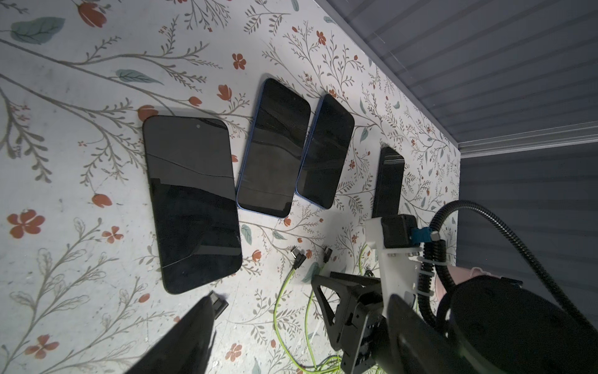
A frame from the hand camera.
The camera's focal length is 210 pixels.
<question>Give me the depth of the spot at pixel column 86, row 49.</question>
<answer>15.8 centimeters.</answer>
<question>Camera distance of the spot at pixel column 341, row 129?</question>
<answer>31.4 centimeters.</answer>
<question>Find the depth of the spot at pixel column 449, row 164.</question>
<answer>60.3 centimeters.</answer>
